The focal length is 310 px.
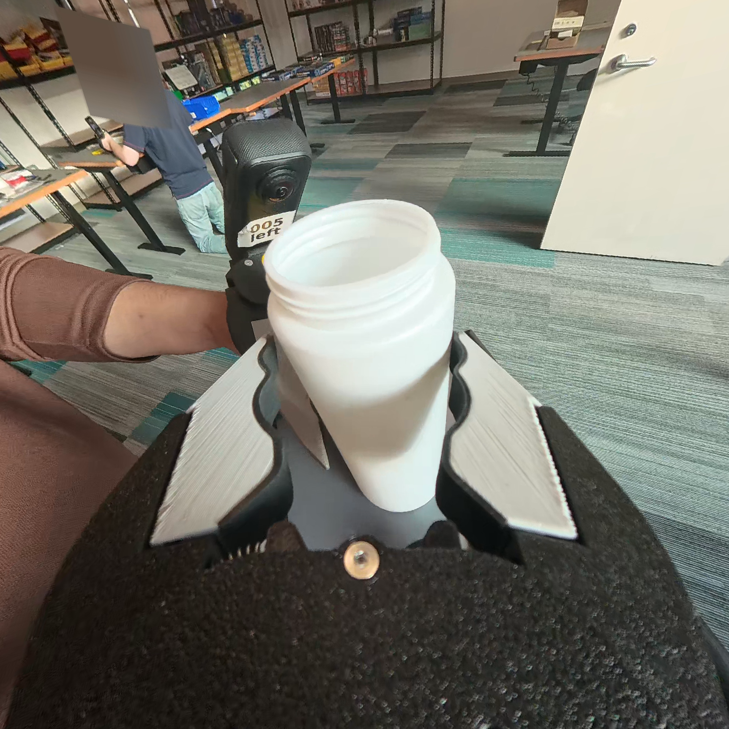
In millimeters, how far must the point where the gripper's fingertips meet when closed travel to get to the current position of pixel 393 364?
49

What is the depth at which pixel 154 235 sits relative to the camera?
8.910 feet

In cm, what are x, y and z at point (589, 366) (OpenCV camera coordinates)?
(106.3, 1.0, 144.5)

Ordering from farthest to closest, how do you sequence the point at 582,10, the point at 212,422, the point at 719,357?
the point at 582,10 → the point at 719,357 → the point at 212,422

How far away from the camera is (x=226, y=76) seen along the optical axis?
4574 millimetres

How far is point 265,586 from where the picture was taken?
4.8cm

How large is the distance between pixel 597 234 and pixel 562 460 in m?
2.357

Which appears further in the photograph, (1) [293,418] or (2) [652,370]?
(2) [652,370]

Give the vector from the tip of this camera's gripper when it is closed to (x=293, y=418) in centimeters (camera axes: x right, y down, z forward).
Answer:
(-4.0, 4.5, 2.2)

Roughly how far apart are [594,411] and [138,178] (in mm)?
5465

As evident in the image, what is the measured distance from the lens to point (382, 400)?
0.121m

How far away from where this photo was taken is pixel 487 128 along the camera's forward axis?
12.119ft

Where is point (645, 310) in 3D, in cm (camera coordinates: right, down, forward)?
(147.5, -28.6, 160.7)

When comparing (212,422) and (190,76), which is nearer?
(212,422)

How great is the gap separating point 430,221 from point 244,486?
97 millimetres

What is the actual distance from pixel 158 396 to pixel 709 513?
7.930ft

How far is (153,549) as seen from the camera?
5.7 cm

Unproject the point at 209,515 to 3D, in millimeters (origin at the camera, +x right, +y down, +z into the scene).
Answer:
(-31, 31, 62)

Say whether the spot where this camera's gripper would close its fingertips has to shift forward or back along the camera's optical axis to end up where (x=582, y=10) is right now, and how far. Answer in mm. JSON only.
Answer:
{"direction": "forward", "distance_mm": 2160}

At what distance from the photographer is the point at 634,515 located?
63 millimetres

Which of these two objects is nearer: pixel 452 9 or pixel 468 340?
pixel 468 340

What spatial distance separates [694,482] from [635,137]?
1.563 m

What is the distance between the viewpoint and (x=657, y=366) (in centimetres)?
139.5

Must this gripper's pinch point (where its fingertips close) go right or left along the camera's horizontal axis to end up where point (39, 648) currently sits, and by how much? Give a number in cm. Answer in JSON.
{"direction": "left", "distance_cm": 4.7}

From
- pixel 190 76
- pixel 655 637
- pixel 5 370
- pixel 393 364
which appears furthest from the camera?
pixel 190 76

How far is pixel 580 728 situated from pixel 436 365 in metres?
0.094

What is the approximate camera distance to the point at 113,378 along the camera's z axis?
1.842m
